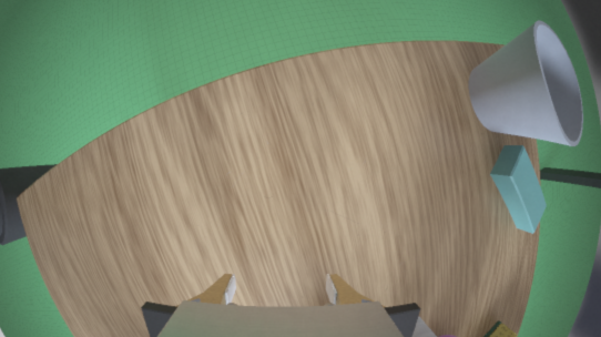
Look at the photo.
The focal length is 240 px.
Prompt: Quick check: fingertips to pixel 399,212, along the approach axis, how far? A rough figure will do. Don't use digits.
Response: two centimetres

Prompt: sideways + vertical offset from gripper axis to the block at 519,187
A rough figure will do. Don't use digits.
Response: right nineteen centimetres and up six centimetres

Prompt: With depth held fixed, what translation aligns the gripper with the cup? A rough figure will do. Don't use digits.
Response: right fourteen centimetres and up twelve centimetres

Prompt: Does reaching pixel 319,196 mean moving the hand left or right?
Response: right

Prompt: how much sideways and how much vertical for the gripper to target pixel 399,212
A rough figure will do. Don't use digits.
Response: right eight centimetres and up four centimetres

